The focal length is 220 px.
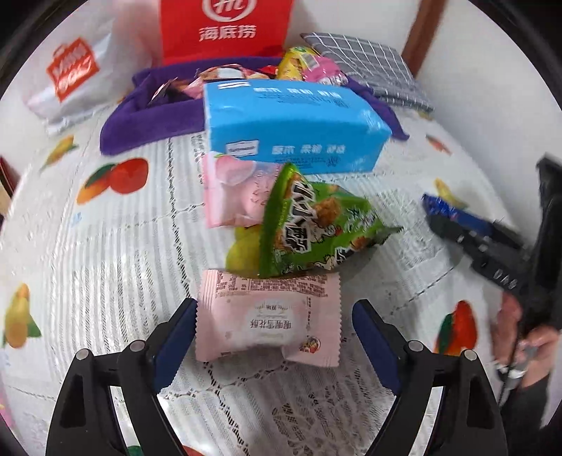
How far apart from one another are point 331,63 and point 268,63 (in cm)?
13.8

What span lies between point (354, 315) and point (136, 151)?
0.24 m

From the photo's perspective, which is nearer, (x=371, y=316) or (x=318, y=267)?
(x=371, y=316)

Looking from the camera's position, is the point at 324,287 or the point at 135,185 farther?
the point at 135,185

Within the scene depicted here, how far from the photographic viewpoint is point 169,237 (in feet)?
0.45

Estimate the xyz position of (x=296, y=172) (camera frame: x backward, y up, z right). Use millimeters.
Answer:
(-126, 43, 12)

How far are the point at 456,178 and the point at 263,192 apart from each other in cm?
32.2

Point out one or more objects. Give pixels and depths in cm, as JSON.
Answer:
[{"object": "fruit-print tablecloth", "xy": [105, 252], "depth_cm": 12.2}, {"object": "pink peach packet", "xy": [235, 189], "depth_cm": 12.7}, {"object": "pale pink snack packet", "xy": [270, 315], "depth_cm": 9.9}, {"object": "green snack packet", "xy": [316, 228], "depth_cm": 11.5}]

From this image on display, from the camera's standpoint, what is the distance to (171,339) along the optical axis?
0.243ft

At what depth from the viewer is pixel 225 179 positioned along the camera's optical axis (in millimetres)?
124

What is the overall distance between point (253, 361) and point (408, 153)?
30.3 centimetres

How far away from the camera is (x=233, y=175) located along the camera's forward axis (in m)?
0.13

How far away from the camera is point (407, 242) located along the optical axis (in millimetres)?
160

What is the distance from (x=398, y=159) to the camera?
225mm

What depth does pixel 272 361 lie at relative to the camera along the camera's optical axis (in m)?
0.11

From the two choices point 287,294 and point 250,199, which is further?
point 250,199

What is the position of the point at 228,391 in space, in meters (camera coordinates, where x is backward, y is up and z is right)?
(-0.096, -0.081, -0.026)

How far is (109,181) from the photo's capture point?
15.1cm
